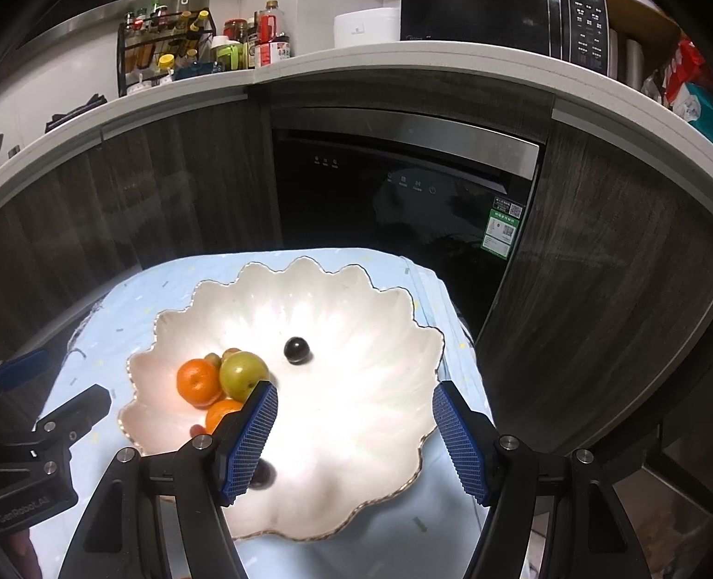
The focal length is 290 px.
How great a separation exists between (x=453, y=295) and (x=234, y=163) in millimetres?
590

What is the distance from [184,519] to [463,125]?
1.385 ft

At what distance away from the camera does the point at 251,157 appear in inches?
25.01

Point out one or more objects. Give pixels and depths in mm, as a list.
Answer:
- dark round fruit [297,350]: 268 mm

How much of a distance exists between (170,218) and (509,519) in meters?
0.727

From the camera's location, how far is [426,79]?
307mm

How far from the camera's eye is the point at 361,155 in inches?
18.19

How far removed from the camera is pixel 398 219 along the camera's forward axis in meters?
0.475

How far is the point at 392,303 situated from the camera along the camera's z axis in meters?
0.272

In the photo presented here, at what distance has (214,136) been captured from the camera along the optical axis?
532 mm

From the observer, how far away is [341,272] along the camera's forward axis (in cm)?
30.6

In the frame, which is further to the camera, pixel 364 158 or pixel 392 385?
pixel 364 158

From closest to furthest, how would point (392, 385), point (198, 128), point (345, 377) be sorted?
point (392, 385)
point (345, 377)
point (198, 128)

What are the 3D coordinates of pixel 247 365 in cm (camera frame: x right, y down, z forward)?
(-9.3, 6.4, 22.2)

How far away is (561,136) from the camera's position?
0.227 metres

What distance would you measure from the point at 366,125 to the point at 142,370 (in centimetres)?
46.5

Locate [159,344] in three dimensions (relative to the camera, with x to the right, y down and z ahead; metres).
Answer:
(-0.200, 0.052, 0.232)

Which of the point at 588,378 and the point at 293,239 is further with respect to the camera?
the point at 293,239
